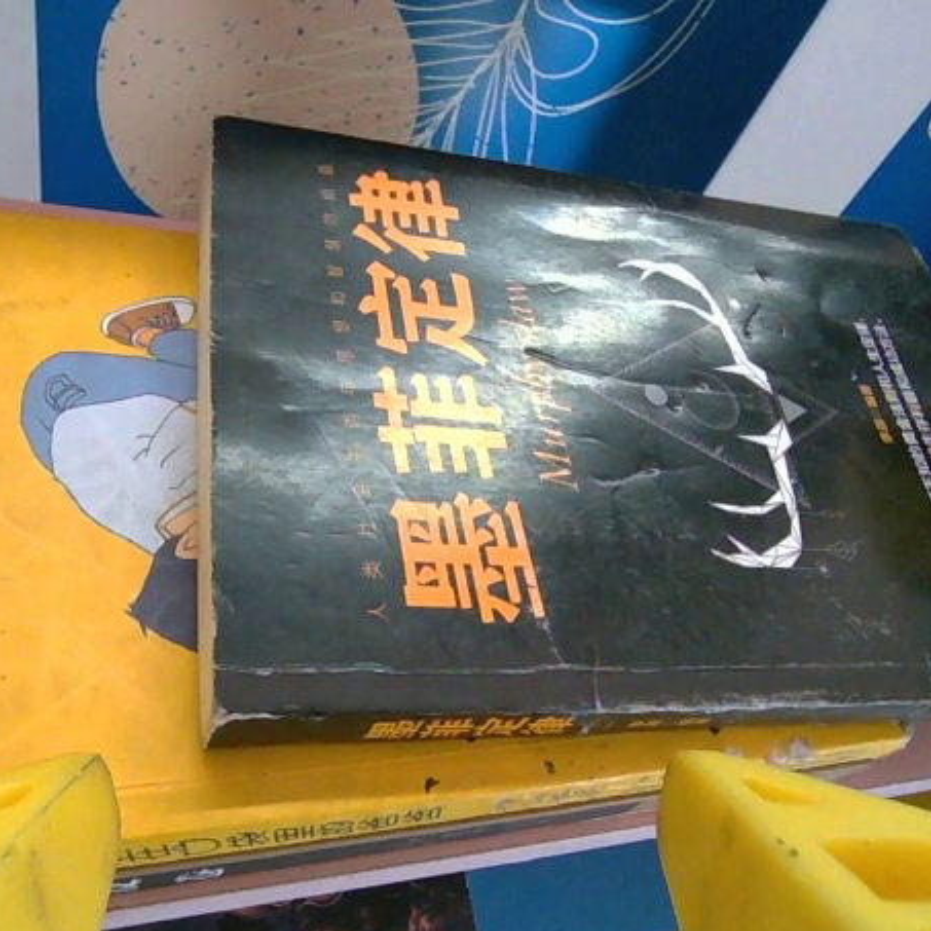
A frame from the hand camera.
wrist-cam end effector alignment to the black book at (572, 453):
1.5 in to the right; 0.3 in up.
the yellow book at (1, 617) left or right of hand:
Left.
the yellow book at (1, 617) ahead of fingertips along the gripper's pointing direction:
1.7 in.
